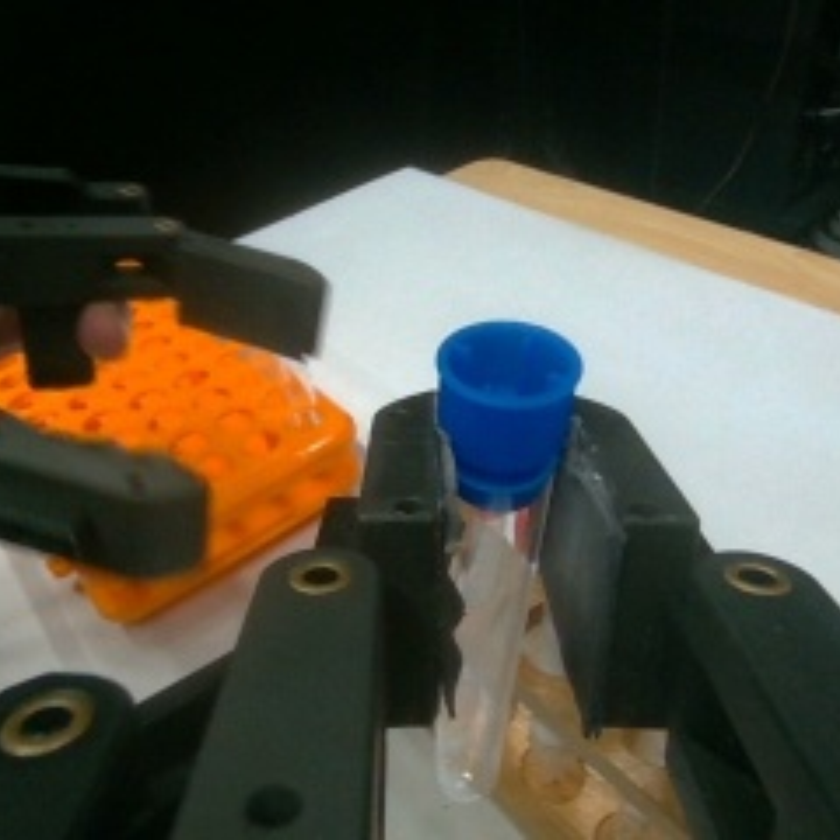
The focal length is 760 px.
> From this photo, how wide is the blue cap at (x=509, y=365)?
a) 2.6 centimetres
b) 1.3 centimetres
b)
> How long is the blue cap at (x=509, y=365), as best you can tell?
1.9 centimetres
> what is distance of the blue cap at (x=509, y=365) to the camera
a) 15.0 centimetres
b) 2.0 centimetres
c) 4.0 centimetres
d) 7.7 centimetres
d)
